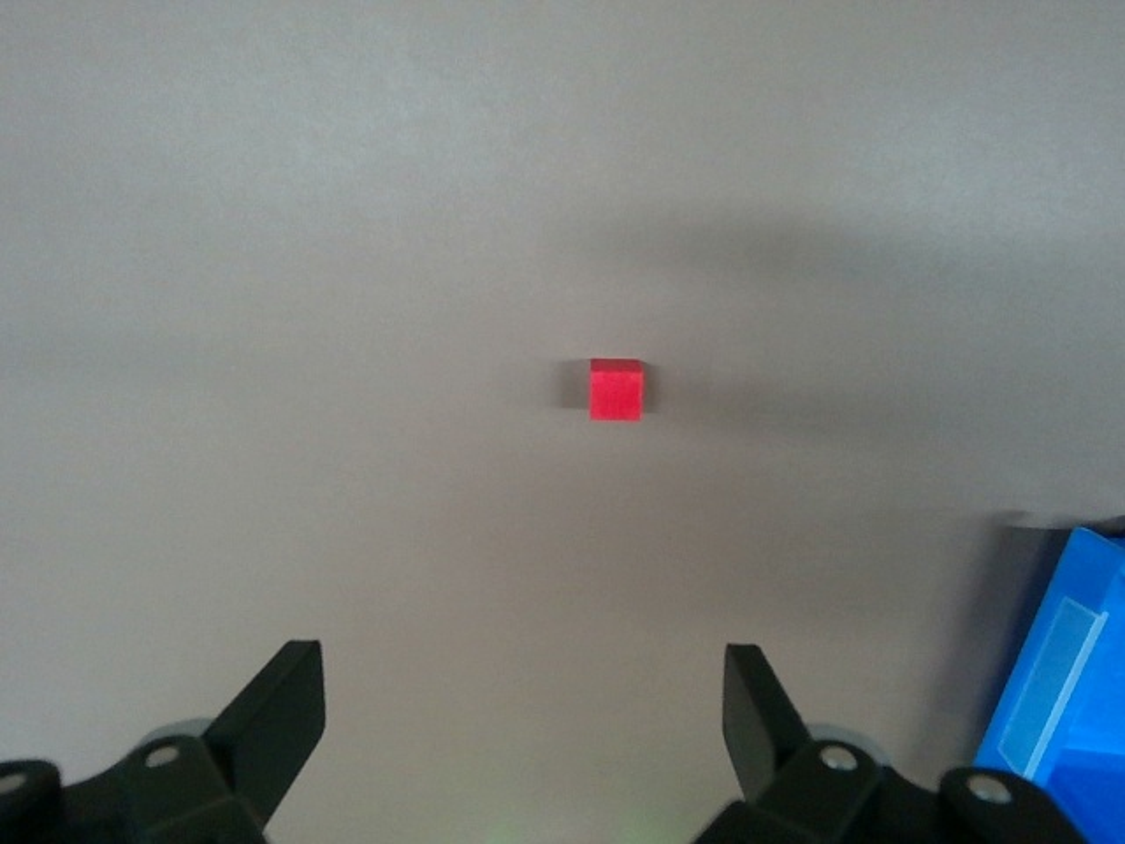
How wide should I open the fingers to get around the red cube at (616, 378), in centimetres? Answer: Probably around 3.5 centimetres.
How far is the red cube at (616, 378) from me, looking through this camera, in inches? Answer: Depth: 17.8 inches.
